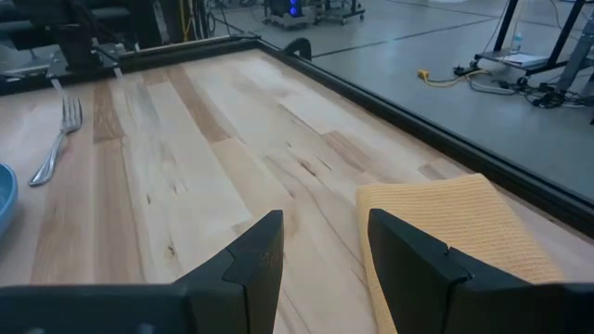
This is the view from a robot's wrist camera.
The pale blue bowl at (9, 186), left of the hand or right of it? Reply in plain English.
The pale blue bowl at (9, 186) is positioned to the gripper's left.
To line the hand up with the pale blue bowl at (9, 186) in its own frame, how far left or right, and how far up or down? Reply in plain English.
The in-plane displacement from the gripper axis to the pale blue bowl at (9, 186) amounts to 29 cm to the left and 6 cm down.
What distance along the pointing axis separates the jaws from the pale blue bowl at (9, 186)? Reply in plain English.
Along where the gripper points, the separation between its tips and the pale blue bowl at (9, 186) is 17 cm.
